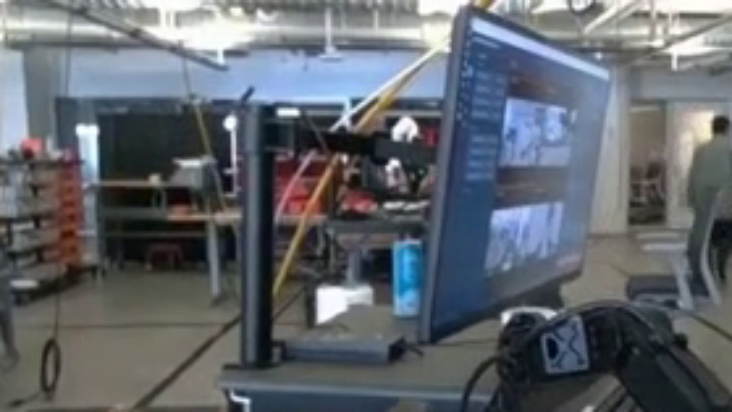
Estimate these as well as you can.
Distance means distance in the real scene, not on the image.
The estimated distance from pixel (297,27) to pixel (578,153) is 4.9 m.
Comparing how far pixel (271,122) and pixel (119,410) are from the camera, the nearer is pixel (271,122).
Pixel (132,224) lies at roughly 6.7 m from the camera.
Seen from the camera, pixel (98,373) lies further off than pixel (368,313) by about 3.5 m.
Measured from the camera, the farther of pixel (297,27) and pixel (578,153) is pixel (297,27).
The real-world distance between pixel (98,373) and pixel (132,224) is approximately 1.7 m.
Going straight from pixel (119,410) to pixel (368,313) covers 3.2 m.
